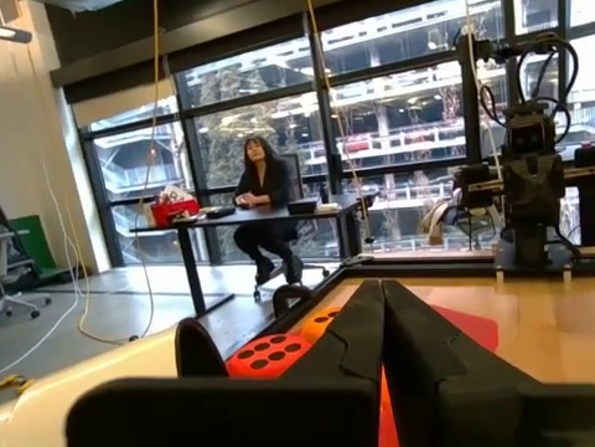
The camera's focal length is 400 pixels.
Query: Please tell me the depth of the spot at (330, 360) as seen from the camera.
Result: About 0.06 m.
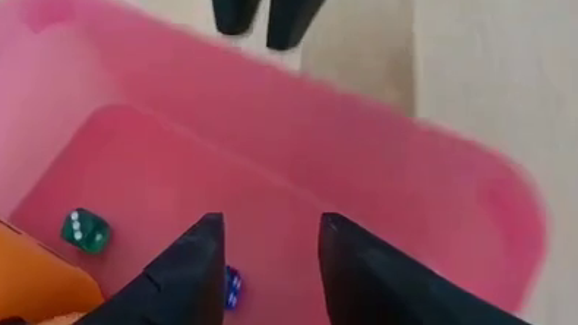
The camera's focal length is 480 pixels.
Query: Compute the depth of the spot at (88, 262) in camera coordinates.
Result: About 0.18 m.
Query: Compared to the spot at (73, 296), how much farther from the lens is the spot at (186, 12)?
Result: About 0.10 m.
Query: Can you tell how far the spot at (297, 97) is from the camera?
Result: About 0.20 m.
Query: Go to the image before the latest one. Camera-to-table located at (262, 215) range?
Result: About 2.24 m.
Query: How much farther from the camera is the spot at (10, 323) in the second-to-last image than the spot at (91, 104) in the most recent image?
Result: 3.37 m.
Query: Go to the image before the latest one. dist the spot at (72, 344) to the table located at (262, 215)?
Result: About 1.74 m.
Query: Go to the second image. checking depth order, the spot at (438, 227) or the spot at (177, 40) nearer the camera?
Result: The spot at (438, 227).
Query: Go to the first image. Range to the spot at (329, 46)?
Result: About 2.95 m.
